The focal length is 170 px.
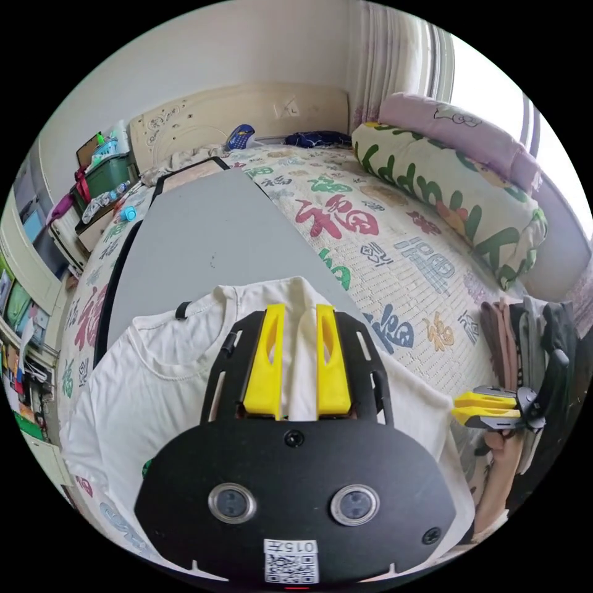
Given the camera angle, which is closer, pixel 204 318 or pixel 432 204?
pixel 204 318

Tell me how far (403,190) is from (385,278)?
1.14 meters

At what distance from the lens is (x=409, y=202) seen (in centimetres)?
96.9

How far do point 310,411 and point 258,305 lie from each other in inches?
11.49

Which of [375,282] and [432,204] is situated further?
[432,204]

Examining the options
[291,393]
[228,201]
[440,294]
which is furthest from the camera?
[228,201]

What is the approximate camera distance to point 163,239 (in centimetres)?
67.5

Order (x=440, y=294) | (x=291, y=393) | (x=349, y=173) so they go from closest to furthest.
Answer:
(x=291, y=393), (x=440, y=294), (x=349, y=173)

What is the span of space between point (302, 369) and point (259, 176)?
135.1 centimetres

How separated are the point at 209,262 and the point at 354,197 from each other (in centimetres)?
88.5

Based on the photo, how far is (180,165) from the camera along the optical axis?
4.786ft

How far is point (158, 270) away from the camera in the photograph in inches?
22.03

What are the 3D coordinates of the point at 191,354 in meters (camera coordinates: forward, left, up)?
(0.384, 0.279, -0.137)

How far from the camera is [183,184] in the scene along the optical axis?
45.02 inches

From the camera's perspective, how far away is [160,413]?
0.968 feet

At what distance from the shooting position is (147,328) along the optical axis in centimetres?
41.0

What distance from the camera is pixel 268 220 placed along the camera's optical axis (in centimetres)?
71.0

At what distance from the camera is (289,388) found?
0.36 metres

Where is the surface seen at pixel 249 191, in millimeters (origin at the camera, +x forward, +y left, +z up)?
(910, 312, 681)

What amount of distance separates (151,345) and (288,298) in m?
0.43

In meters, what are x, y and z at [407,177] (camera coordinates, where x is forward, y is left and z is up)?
(0.923, -0.795, 0.913)

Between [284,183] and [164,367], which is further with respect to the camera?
[284,183]

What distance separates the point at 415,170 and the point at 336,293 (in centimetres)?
119.6
